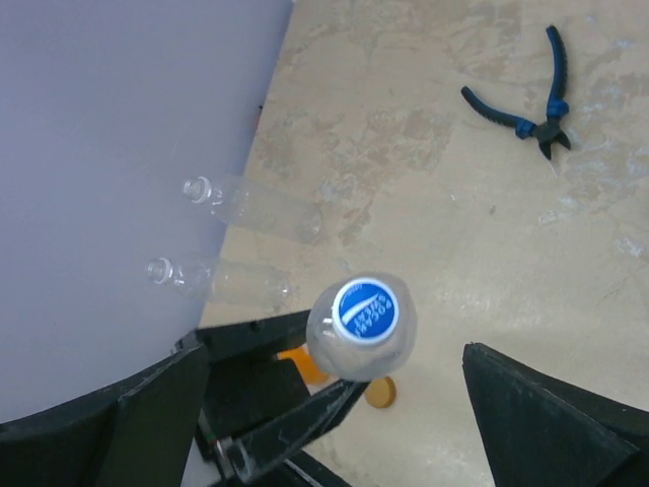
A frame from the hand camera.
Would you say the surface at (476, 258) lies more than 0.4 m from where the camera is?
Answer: Yes.
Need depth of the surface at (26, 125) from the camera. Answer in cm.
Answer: Around 59.4 cm.
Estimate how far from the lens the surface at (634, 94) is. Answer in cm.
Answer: Around 42.0 cm.
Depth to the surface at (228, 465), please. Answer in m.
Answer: Around 0.237 m.
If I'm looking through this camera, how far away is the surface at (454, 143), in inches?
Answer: Around 21.3 in.
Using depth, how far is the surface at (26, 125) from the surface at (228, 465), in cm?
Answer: Around 56.5 cm.
